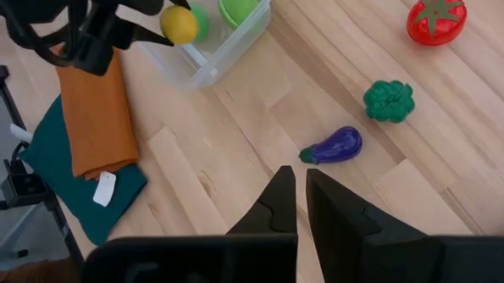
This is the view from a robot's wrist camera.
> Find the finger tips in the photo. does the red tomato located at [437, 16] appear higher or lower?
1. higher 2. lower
1
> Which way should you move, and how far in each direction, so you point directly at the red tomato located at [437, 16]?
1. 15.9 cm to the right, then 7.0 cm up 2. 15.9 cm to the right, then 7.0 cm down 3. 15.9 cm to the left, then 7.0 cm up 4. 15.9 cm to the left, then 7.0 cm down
1
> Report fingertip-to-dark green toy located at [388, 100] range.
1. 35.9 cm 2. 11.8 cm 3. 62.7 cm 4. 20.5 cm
4
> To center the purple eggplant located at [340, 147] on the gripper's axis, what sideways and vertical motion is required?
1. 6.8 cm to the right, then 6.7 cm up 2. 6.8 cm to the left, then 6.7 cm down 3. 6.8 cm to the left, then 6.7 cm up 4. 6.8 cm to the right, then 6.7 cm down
4
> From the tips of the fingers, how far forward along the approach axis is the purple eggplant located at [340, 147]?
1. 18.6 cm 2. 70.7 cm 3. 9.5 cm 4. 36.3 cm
1
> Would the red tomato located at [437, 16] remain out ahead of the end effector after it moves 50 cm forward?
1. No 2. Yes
1
